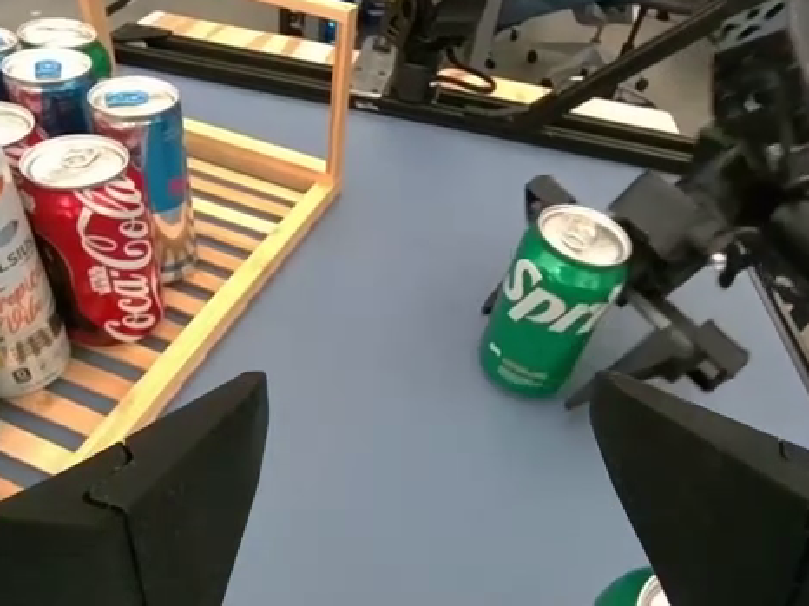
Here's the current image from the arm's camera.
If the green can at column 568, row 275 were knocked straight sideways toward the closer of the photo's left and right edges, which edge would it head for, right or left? right
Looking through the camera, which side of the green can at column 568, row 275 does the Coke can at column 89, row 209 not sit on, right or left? right
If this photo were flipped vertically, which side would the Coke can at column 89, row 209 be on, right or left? left
